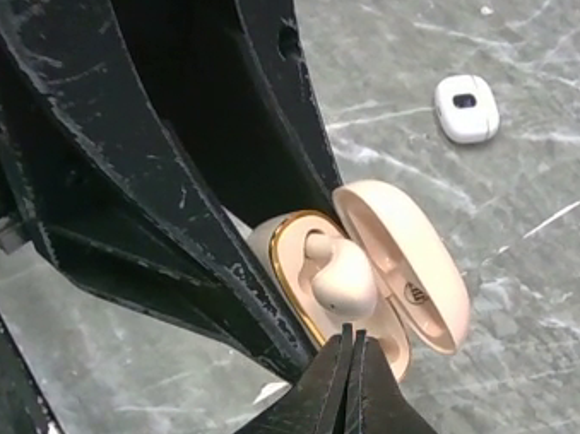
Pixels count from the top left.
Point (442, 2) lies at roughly 56.2 cm from the camera.
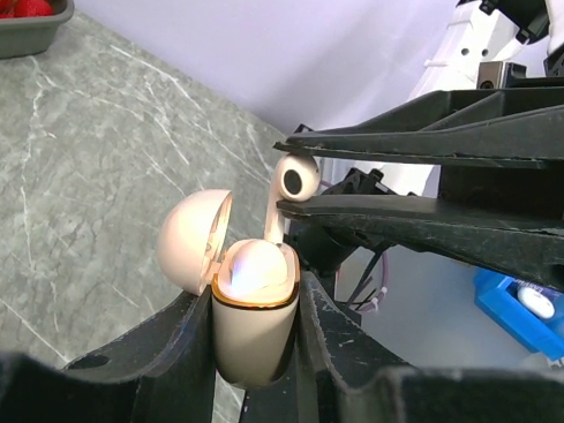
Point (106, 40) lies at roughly 64.3 cm from the camera.
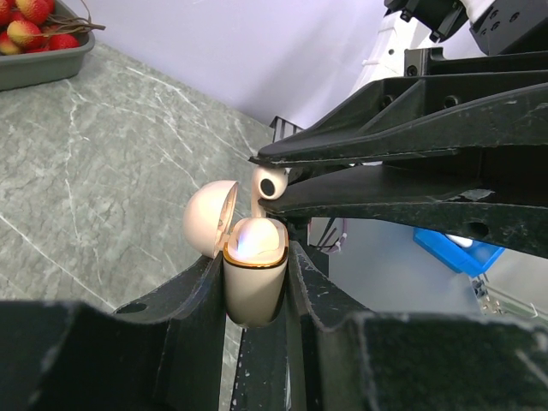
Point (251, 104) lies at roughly 74.4 cm from the camera.
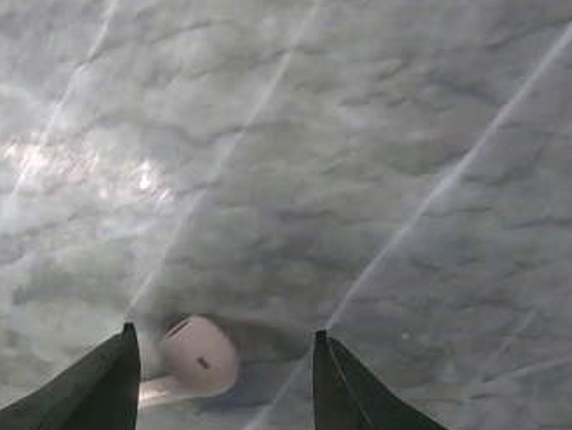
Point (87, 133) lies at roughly 14.4 cm from the camera.
